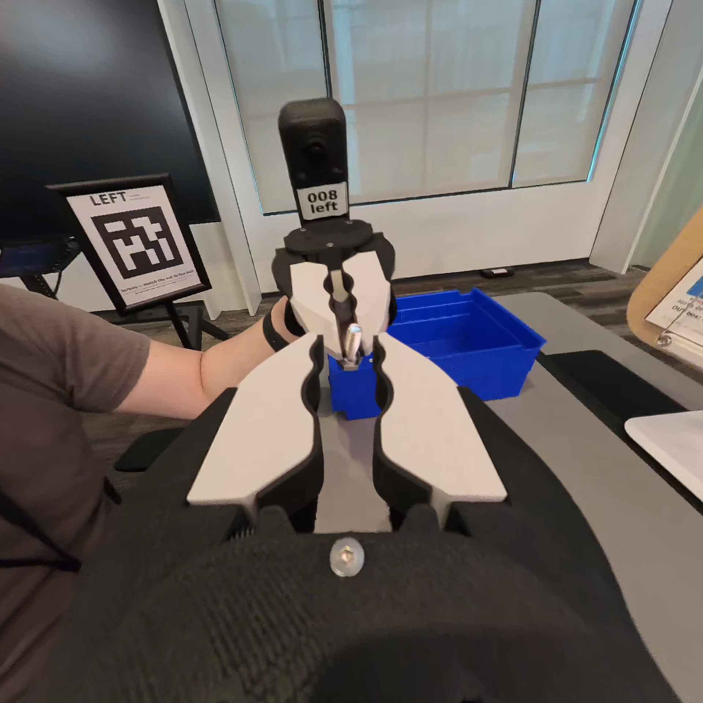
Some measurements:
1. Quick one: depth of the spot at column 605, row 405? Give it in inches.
around 16.4 inches
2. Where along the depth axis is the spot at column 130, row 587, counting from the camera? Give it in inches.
around 2.0 inches
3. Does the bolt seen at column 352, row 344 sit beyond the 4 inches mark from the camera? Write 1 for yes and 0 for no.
1
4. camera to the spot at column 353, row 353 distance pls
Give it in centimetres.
around 16.4 centimetres
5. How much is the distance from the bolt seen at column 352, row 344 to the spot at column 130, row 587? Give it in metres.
around 0.125 metres
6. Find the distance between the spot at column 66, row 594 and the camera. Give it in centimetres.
around 30.4 centimetres
